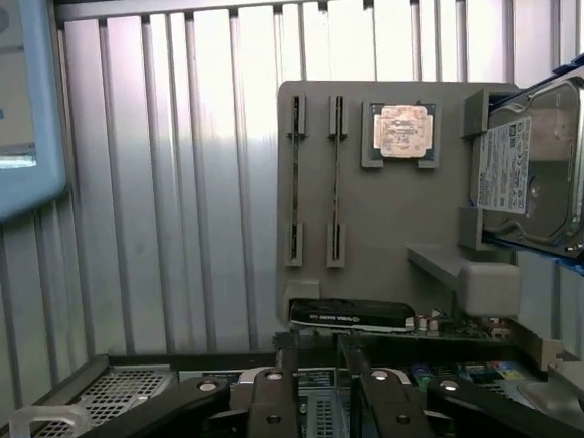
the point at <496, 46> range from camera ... 34.0 centimetres
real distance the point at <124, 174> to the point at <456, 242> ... 30.7 centimetres
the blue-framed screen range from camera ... 33.6 centimetres
